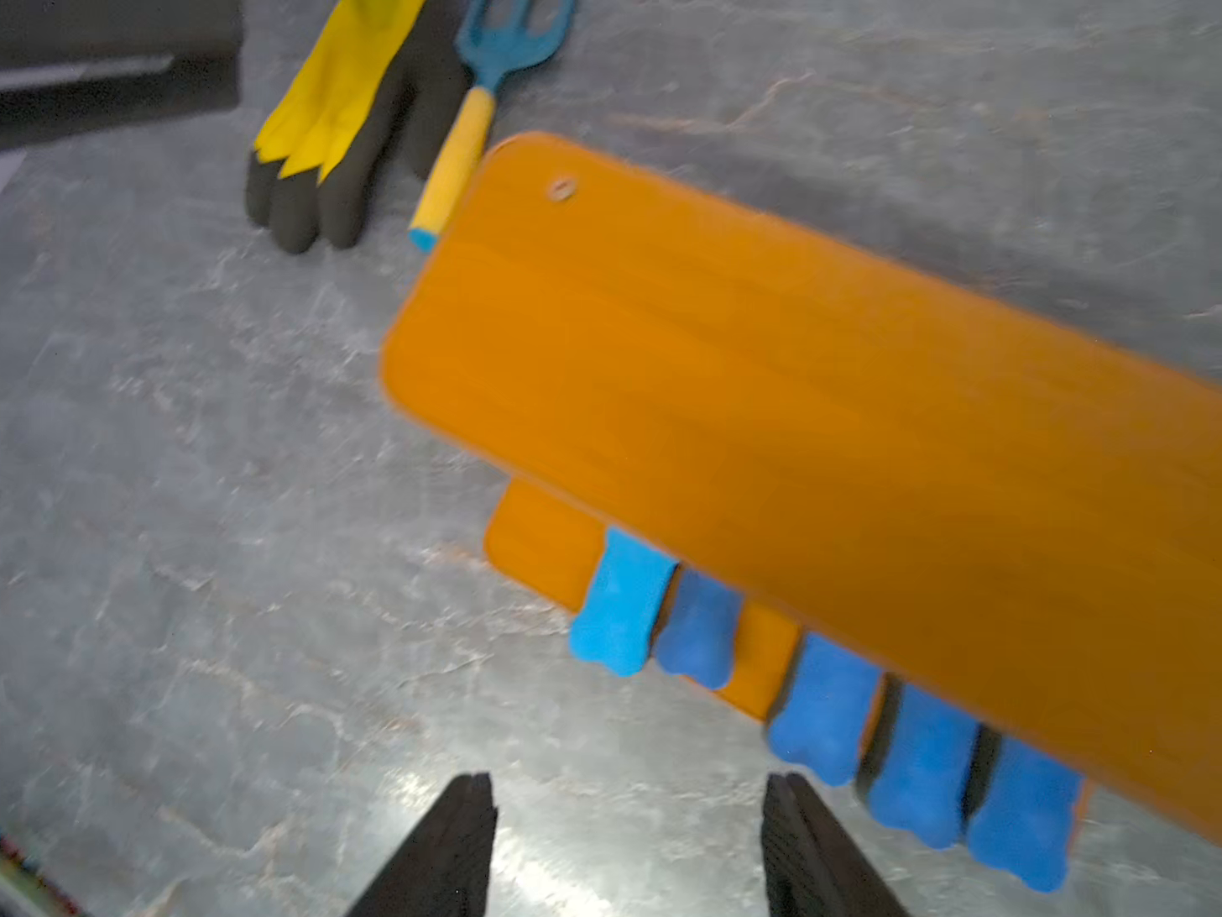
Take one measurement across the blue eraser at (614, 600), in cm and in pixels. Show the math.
Real span ≈ 3.4 cm
Edge pixels: (588, 590), (657, 617)
Span in the image = √((657 − 588)² + (617 − 590)²) = 74 px
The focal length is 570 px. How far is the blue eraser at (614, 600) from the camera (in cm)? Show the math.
Distance = focal length × real span ÷ span in the image = 570 × 3.4 ÷ 74 = 26.2 cm
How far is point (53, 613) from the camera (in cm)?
33.5
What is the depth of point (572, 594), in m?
0.290
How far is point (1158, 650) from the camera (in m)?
0.133
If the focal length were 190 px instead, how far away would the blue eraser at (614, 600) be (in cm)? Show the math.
Distance = focal length × real span ÷ span in the image = 190 × 3.4 ÷ 74 = 8.7 cm
